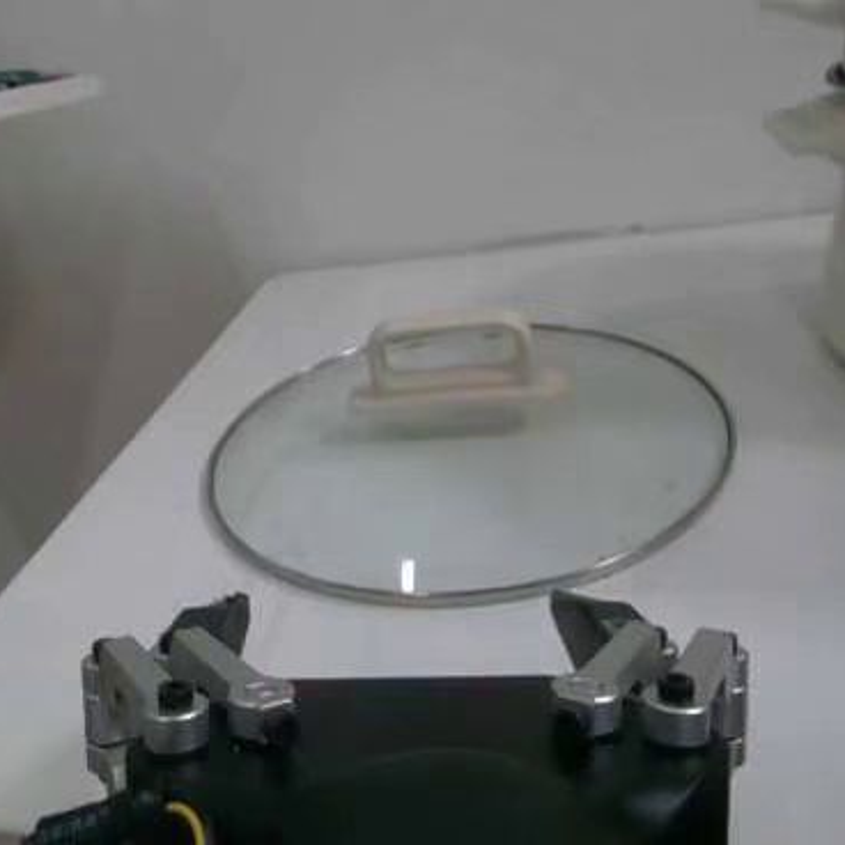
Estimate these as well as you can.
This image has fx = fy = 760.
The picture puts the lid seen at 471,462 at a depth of 39.3 centimeters.
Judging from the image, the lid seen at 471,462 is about 27.6 centimeters long.
